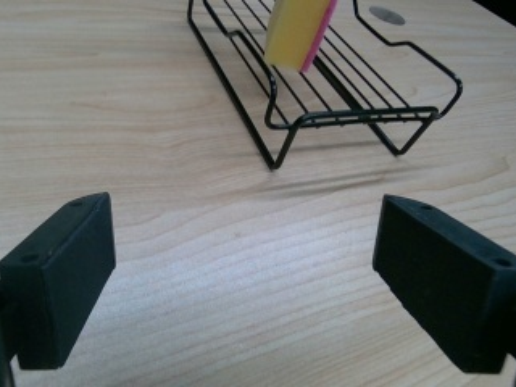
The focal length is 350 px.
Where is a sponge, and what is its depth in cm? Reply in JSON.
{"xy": [282, 52], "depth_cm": 22.5}
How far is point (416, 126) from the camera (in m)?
0.29
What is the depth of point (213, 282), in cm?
16.5
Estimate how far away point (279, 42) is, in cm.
22.1
